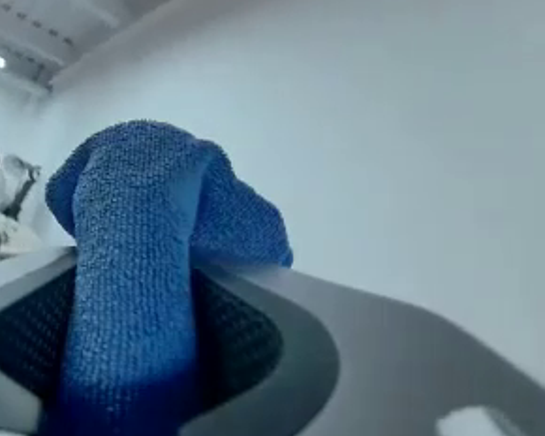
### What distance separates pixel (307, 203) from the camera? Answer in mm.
Around 972 millimetres.

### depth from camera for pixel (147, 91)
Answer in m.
Pixel (147, 91) sits about 1.393 metres away.

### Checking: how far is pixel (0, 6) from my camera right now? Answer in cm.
The camera is 142.9 centimetres from pixel (0, 6).

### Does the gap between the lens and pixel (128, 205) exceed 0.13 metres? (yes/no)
no

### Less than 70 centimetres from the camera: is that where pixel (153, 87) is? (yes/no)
no

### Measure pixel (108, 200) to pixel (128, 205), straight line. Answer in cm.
Around 0.7 centimetres.

